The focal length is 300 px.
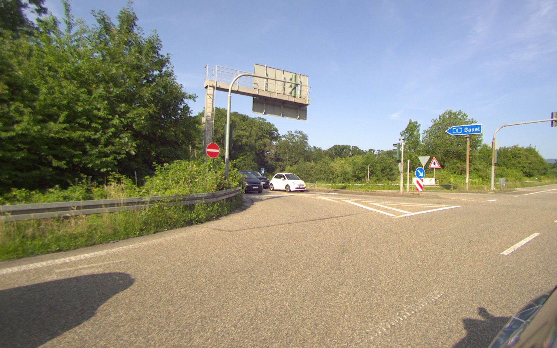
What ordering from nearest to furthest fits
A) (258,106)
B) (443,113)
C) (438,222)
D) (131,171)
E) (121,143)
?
(438,222) → (121,143) → (131,171) → (258,106) → (443,113)

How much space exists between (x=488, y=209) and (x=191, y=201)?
11.7m

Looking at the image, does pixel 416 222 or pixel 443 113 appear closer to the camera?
pixel 416 222

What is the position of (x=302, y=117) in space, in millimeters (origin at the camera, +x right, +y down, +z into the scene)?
(1903, -4325, 24021)

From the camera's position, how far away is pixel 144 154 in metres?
13.4

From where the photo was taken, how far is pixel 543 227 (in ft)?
27.0

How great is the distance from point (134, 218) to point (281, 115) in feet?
55.7

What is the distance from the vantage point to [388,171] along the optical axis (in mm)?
79103

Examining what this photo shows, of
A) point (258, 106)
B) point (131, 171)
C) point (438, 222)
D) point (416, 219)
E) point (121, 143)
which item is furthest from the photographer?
point (258, 106)

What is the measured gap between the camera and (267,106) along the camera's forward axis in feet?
73.8

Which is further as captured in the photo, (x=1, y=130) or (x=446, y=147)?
(x=446, y=147)

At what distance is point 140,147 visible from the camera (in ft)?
42.5

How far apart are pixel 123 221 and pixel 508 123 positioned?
30756 millimetres

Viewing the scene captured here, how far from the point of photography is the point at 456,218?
9868mm

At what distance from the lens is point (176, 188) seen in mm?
8554

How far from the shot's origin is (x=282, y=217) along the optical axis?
33.1ft

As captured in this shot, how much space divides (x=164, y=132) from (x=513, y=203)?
55.2ft

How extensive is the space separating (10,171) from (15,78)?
2.85 metres

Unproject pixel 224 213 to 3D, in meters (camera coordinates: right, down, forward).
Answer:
(-1.89, 1.32, 10.59)

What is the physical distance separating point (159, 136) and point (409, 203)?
12.2 meters

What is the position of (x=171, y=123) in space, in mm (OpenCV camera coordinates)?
(-4966, -2273, 13986)

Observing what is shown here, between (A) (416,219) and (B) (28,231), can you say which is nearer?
(B) (28,231)

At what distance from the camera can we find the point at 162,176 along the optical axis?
37.0 feet
